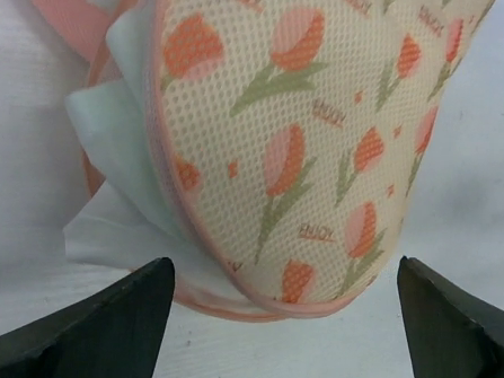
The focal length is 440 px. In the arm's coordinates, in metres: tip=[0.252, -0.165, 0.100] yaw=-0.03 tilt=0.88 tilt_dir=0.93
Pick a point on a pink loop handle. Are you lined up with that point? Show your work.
Pink loop handle: pixel (77, 18)
Going straight down, the gripper lands at: (250, 256)
Error right in the picture ≈ -0.044 m
Error up in the picture ≈ 0.091 m
Picture right, in the arm's axes = (cos(yaw), sin(yaw)) = (cos(-0.03), sin(-0.03)) = (1.000, -0.030)
Picture up, in the arm's axes = (-sin(yaw), cos(yaw)) = (0.030, 1.000)
Move = error right × picture right + error up × picture up = -0.044 × (1.000, -0.030) + 0.091 × (0.030, 1.000) = (-0.041, 0.092) m
New position = tip + move = (0.252, -0.165) + (-0.041, 0.092) = (0.211, -0.073) m
Length of the move = √((-0.041)² + 0.092²) = 0.101 m
Lined up (within 0.02 m)? 0.101 ≥ 0.02, so no
